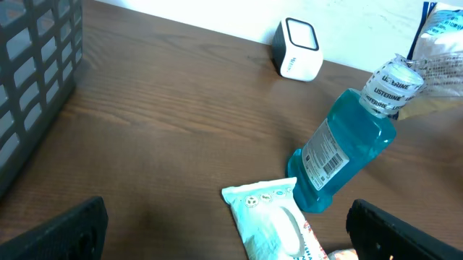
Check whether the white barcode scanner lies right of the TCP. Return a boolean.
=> true
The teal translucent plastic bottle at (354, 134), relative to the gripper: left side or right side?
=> right
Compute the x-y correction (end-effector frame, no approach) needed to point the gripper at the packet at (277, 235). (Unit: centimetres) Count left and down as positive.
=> (-3.9, 10.1)
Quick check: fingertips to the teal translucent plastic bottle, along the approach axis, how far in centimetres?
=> 11.7
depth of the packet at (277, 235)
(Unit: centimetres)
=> 20.5
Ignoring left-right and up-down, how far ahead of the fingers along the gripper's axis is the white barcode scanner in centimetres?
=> 40.6
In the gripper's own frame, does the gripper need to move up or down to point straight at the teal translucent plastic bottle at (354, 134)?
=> down
